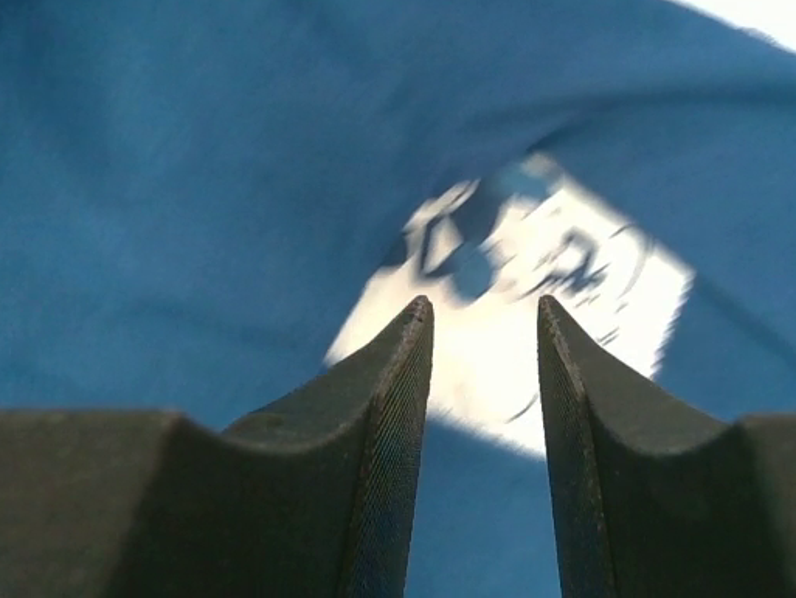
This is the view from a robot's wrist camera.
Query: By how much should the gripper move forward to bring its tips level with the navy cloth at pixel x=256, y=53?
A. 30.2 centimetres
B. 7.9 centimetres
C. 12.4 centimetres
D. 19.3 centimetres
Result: C.
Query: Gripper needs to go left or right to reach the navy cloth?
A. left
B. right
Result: A.
